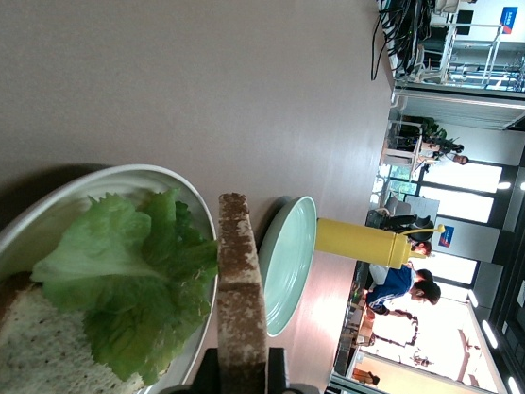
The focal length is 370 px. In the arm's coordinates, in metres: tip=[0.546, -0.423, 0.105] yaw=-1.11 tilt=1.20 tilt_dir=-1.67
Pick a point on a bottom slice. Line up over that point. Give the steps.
Bottom slice: pixel (31, 378)
Where the gripper would land: (104, 313)
Gap right in the picture: about -0.039 m
Gap up in the picture: about -0.012 m
Picture right, in the arm's axes = (cos(yaw), sin(yaw)) = (cos(-1.11), sin(-1.11)) = (0.445, -0.896)
Picture up, in the arm's axes = (-sin(yaw), cos(yaw)) = (0.896, 0.445)
Move = gap right * picture right + gap up * picture up = -0.039 * (0.445, -0.896) + (-0.012) * (0.896, 0.445) = (-0.028, 0.030) m
Target = tip + move = (0.546, -0.423) + (-0.028, 0.030) = (0.518, -0.393) m
Distance to move = sqrt((-0.028)^2 + 0.030^2) = 0.041 m
Lined up already (within 0.02 m)? 0.041 >= 0.02, so no
